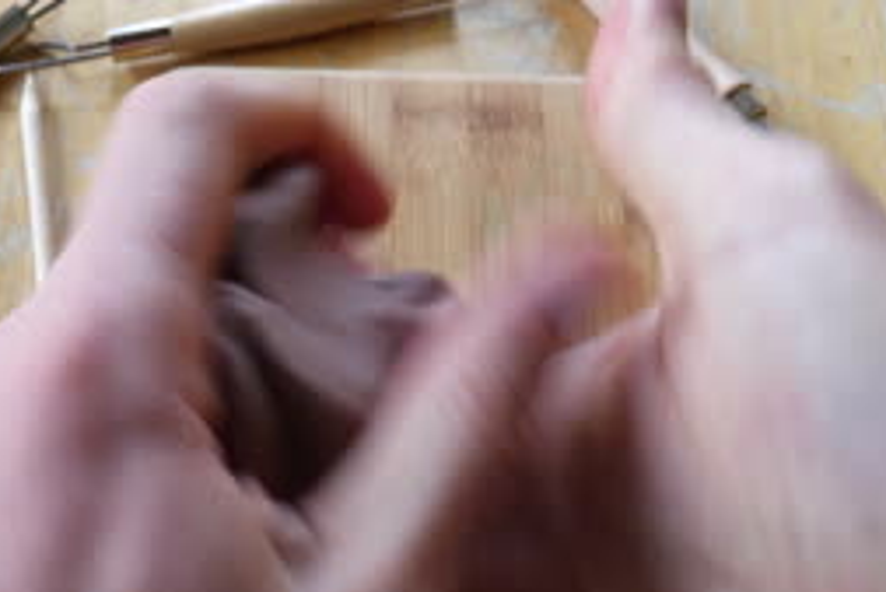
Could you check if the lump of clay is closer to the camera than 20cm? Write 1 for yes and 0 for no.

0

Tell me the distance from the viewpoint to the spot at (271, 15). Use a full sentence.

The photo places the spot at (271, 15) at a depth of 57.0cm.

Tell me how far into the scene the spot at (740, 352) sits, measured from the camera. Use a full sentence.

The camera sees the spot at (740, 352) at a depth of 43.1cm.

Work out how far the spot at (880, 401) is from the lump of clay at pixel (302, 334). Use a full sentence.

The estimated distance from the lump of clay at pixel (302, 334) to the spot at (880, 401) is 12.5cm.

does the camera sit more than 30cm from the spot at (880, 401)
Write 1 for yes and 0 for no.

1

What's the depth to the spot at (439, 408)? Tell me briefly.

The camera is separated from the spot at (439, 408) by 39.4cm.

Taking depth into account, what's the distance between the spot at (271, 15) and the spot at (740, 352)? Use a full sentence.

distance from the spot at (271, 15) to the spot at (740, 352) is roughly 20.8cm

